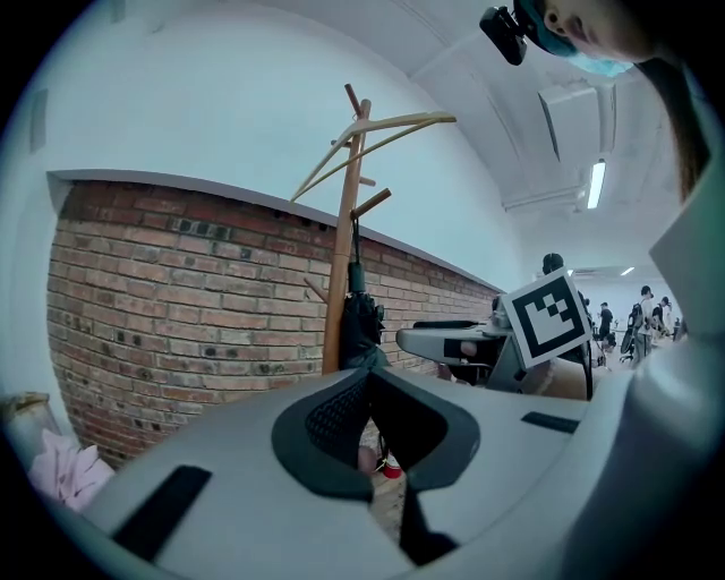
1. How far away from the viewer does the surface at (x=299, y=181) sit in cm? Number only.
48.3
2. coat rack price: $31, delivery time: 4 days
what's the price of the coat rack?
it's $31
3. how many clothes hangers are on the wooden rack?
there's one hanger on the rack.
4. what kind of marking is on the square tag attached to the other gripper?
it has a blocky black and white pattern, like a fiducial marker.
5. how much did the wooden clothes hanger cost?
i can't tell what the hanger cost from the photo.
6. depth of the spot at pixel (x=339, y=283)
Report lengths in cm. Number only.
31.0
